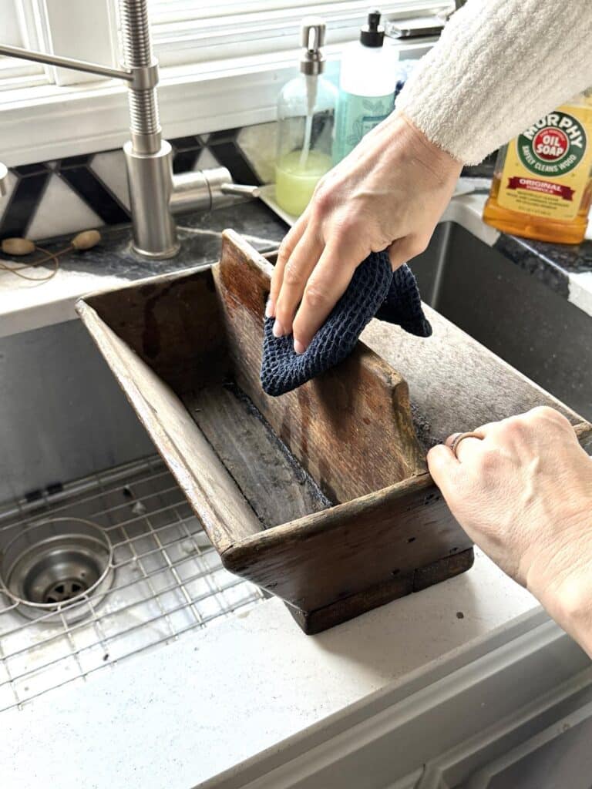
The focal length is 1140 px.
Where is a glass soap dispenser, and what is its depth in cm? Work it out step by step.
Position in the image: (305, 124)
Edges: (294, 216), (317, 17)
Size in the image = √((317 - 294)² + (216 - 17)²) = 200 px
Physical size ≈ 21.3 cm
Depth = focal length · physical size / size in the image = 1140 · 21.3 / 200 = 121.4 cm
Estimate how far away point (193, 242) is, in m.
1.21
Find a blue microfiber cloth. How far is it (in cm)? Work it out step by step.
Position in the image: (346, 323)
Edges: (262, 381), (414, 277)
Size in the image = √((414 - 262)² + (381 - 277)²) = 184 px
Physical size ≈ 14.2 cm
Depth = focal length · physical size / size in the image = 1140 · 14.2 / 184 = 88.0 cm
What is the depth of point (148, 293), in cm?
99.3
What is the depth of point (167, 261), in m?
1.17
